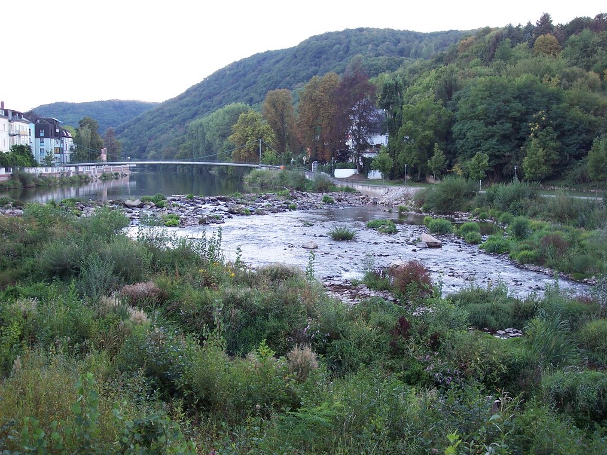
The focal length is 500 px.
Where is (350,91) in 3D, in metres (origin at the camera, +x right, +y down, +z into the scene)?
(5.61, -16.17, 59.04)

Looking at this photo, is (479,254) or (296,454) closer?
(296,454)

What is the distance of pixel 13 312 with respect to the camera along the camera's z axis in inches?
259

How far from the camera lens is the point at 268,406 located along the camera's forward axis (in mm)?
5080

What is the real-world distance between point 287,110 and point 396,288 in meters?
67.6

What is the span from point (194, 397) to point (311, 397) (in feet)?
4.02

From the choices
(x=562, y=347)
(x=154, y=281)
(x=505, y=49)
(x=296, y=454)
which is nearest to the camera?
(x=296, y=454)

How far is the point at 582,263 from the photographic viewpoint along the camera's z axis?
46.2 ft

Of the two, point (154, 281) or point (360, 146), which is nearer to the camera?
point (154, 281)

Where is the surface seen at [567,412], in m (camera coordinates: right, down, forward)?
(2.94, 2.06, 5.54)

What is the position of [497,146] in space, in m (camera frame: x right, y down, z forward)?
(17.00, -7.11, 43.53)

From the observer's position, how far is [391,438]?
4355 millimetres

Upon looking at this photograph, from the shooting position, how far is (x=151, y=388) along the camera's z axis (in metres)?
5.11

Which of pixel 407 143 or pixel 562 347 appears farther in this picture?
pixel 407 143

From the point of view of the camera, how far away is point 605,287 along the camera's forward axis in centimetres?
993

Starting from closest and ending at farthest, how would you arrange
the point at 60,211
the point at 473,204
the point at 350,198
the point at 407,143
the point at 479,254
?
the point at 60,211 → the point at 479,254 → the point at 473,204 → the point at 350,198 → the point at 407,143

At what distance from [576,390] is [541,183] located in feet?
127

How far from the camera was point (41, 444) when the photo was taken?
2.83 m

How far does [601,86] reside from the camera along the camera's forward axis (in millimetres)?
49372

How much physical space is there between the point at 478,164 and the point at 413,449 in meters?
40.9

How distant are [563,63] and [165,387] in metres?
60.4

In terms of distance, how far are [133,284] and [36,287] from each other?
1.60 metres

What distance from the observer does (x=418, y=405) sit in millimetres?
4870
